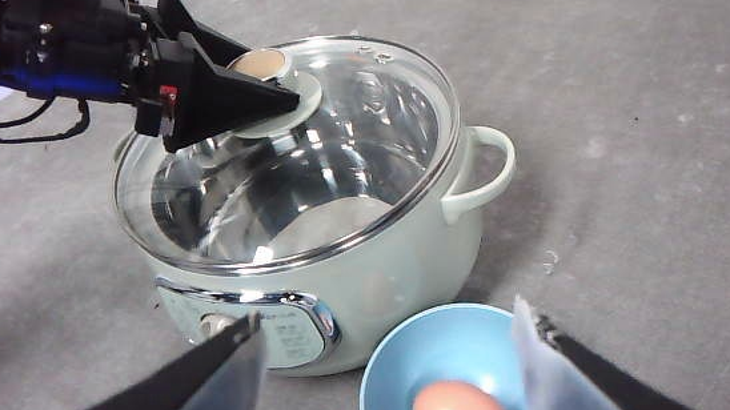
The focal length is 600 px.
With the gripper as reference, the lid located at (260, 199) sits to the left.
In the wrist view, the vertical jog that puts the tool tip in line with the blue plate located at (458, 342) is 15.3cm down.
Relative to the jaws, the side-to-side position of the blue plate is 4.3cm to the right.
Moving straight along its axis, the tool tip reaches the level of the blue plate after 22.3cm.
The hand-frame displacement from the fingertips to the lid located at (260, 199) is 11.3cm to the left, 10.3cm down and 36.6cm forward.
